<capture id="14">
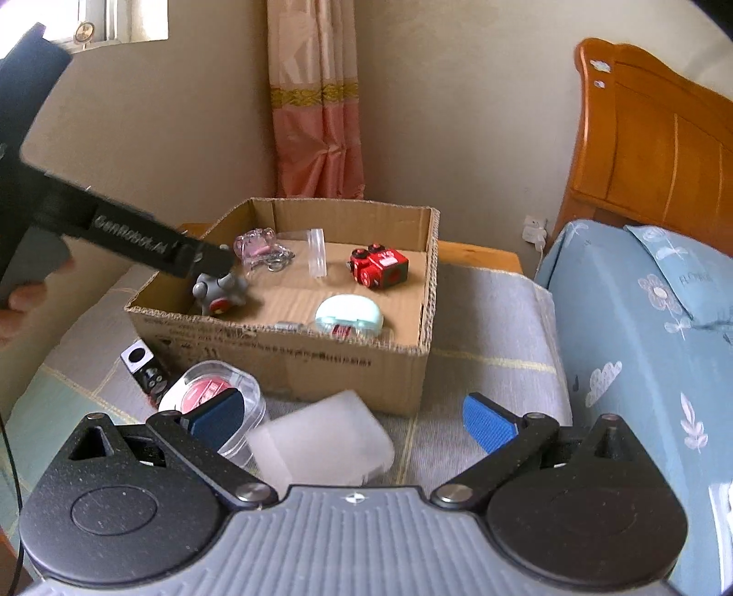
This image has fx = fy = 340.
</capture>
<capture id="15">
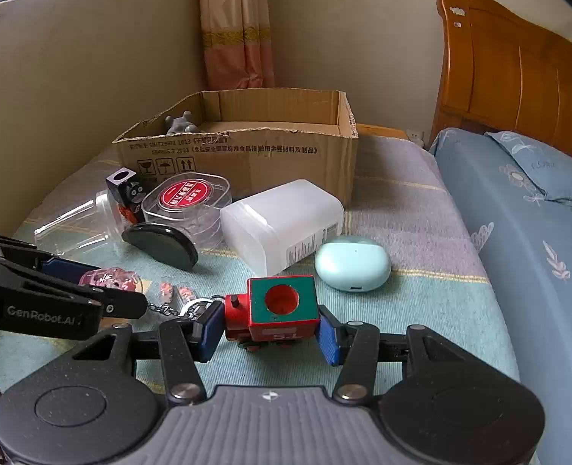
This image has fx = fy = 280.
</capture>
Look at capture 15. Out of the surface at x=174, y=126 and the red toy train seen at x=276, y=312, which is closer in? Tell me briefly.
The red toy train seen at x=276, y=312, it seems.
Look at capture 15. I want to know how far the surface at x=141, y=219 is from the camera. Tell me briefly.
The surface at x=141, y=219 sits about 10.4 in away.
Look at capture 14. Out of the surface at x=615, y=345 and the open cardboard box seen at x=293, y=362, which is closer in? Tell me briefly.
The open cardboard box seen at x=293, y=362 is nearer.
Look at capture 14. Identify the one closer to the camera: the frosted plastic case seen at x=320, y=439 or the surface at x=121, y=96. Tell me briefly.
the frosted plastic case seen at x=320, y=439
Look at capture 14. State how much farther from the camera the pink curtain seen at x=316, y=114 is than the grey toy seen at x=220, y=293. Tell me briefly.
Roughly 17.6 in.
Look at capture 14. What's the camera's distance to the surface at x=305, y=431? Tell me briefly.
It's roughly 8.3 in from the lens.
